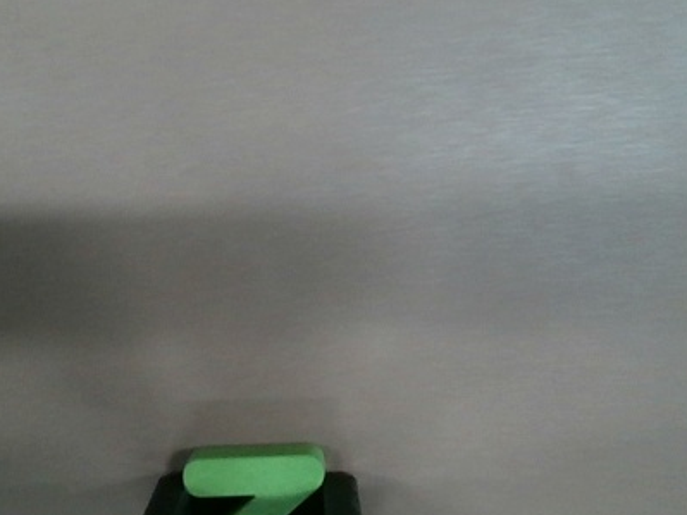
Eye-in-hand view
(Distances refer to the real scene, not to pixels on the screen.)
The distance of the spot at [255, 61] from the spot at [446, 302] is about 69 mm.
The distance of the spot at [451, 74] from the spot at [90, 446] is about 120 mm.
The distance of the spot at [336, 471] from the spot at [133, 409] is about 50 mm.
